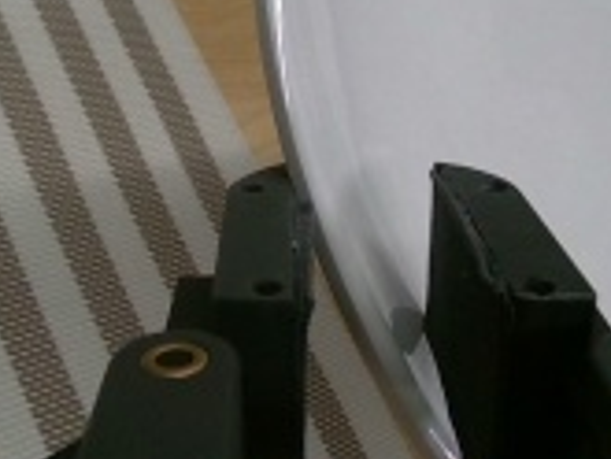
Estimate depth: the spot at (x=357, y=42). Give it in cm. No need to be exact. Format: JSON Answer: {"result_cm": 15}
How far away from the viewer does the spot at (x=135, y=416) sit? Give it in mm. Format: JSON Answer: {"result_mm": 62}
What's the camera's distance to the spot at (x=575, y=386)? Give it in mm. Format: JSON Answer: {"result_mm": 74}
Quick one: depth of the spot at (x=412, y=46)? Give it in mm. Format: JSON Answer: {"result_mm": 163}
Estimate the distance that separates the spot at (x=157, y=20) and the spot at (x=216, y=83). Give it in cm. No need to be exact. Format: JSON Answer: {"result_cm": 3}
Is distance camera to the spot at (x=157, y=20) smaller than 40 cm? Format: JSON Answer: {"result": true}
